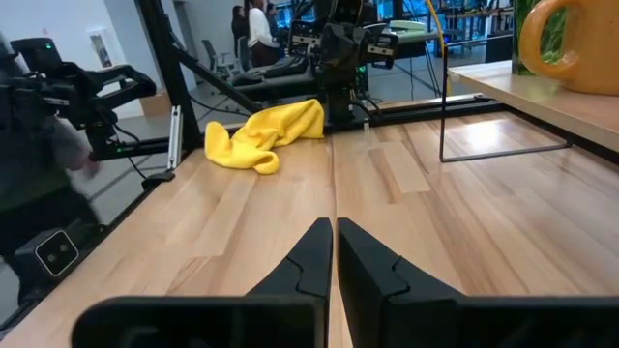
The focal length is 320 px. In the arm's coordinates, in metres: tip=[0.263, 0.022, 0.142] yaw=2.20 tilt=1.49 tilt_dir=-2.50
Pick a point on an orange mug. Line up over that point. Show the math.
Orange mug: at (585, 69)
Spot straight below the gripper: below the image
Gap right in the image ≈ 0.219 m
Gap up in the image ≈ 0.177 m
Image right, in the arm's axes = (cos(yaw), sin(yaw)) = (cos(2.20), sin(2.20)) = (-0.589, 0.808)
Image up, in the arm's axes = (-sin(yaw), cos(yaw)) = (-0.808, -0.589)
Move = gap right × image right + gap up × image up = 0.219 × (-0.589, 0.808) + 0.177 × (-0.808, -0.589) = (-0.272, 0.073) m
New position = tip + move = (0.263, 0.022) + (-0.272, 0.073) = (-0.009, 0.095) m
Distance to move = √((-0.272)² + 0.073²) = 0.282 m
Already lined up (within 0.02 m)? 0.282 ≥ 0.02, so no
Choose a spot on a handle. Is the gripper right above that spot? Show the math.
Handle: at (562, 71)
Spot straight below the gripper: below the image
Gap right in the image ≈ 0.205 m
Gap up in the image ≈ 0.183 m
Image right, in the arm's axes = (cos(yaw), sin(yaw)) = (cos(2.20), sin(2.20)) = (-0.589, 0.808)
Image up, in the arm's axes = (-sin(yaw), cos(yaw)) = (-0.808, -0.589)
Move = gap right × image right + gap up × image up = 0.205 × (-0.589, 0.808) + 0.183 × (-0.808, -0.589) = (-0.269, 0.058) m
New position = tip + move = (0.263, 0.022) + (-0.269, 0.058) = (-0.006, 0.080) m
Distance to move = √((-0.269)² + 0.058²) = 0.275 m
Lined up (within 0.02 m)? 0.275 ≥ 0.02, so no
